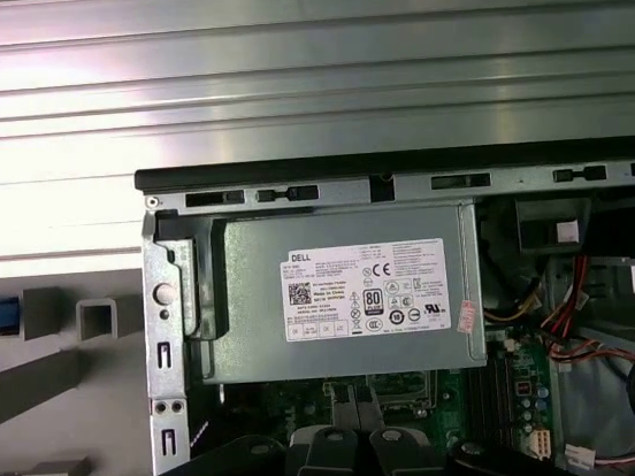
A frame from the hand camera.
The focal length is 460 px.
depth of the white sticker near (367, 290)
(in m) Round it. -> Maybe 0.21 meters.
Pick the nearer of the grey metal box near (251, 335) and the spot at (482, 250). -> The grey metal box near (251, 335) is closest.
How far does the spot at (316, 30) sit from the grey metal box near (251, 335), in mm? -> Straight line: 278 millimeters.
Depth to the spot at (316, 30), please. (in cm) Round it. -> It's about 38 centimeters away.
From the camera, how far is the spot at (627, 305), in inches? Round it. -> The camera is 14 inches from the spot at (627, 305).
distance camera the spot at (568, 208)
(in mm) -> Maybe 216 millimeters.
